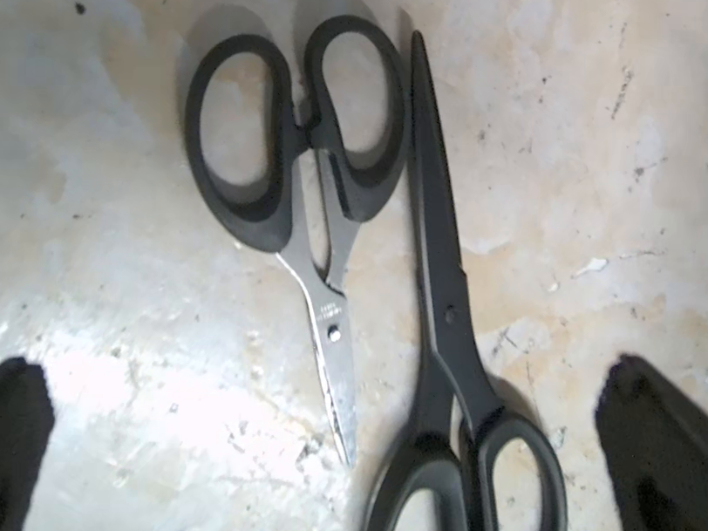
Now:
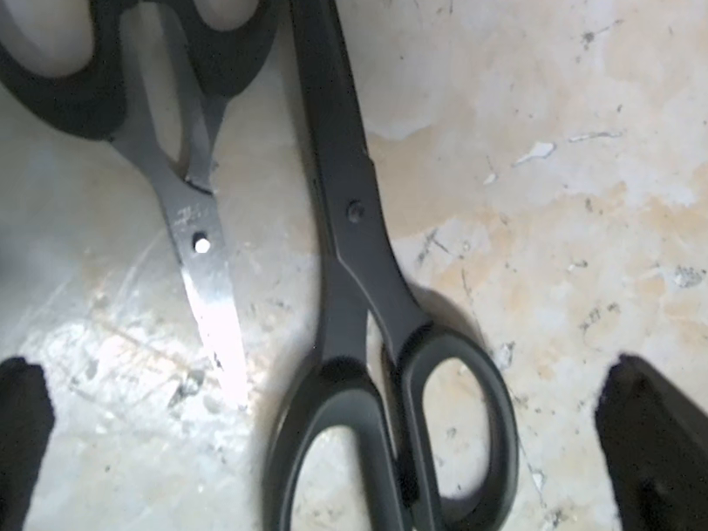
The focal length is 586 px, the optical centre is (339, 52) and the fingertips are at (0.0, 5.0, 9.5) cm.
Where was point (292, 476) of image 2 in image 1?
[390, 527]
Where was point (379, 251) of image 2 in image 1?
[467, 346]
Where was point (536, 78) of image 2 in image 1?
[595, 205]
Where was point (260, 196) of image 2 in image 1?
[376, 295]
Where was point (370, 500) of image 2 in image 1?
out of view
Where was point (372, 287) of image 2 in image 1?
[458, 374]
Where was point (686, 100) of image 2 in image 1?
out of view
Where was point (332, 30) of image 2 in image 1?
[443, 170]
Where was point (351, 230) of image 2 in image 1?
[446, 328]
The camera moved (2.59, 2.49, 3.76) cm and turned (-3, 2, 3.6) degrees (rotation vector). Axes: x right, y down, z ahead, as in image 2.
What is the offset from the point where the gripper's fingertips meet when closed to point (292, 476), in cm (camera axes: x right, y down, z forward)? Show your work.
In image 1: (390, 527)
Lens distortion: small
Without the rotation = (390, 527) rotated by (3, -2, -3.6) degrees = (395, 474)
Shift in x = 395 - 292 = 103 px
Pixels from centre = 395 - 339 = 56 px
Depth = (focal length * move right - pixels from centre * move ahead) / shift = (586 * 2.59 - 56 * 3.76) / 103 = (1517.74 - 210.56) / 103 = 1307.18 / 103 = 12.7 cm
Right of the camera ~ -1.0 cm
Down from the camera ~ 8.6 cm
Offset = (right, down, depth) - fingertips = (-1.0, 8.6, 12.7) - (0.0, 5.0, 9.5) = (-1.0, 3.6, 3.2) cm
Between the fingers? no
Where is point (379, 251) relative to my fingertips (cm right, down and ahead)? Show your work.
In image 1: (467, 346)
Lens distortion: small
Without the rotation = (467, 346) rotated by (3, -2, -3.6) degrees = (460, 299)
Shift in x = 460 - 379 = 81 px
Pixels from centre = 460 - 339 = 121 px
Depth = (focal length * move right - pixels from centre * move ahead) / shift = (586 * 2.59 - 121 * 3.76) / 81 = (1517.74 - 454.96) / 81 = 1062.78 / 81 = 13.1 cm
Right of the camera ~ 0.9 cm
Down from the camera ~ 4.2 cm
Offset = (right, down, depth) - fingertips = (0.9, 4.2, 13.1) - (0.0, 5.0, 9.5) = (0.9, -0.8, 3.6) cm
Between the fingers? no
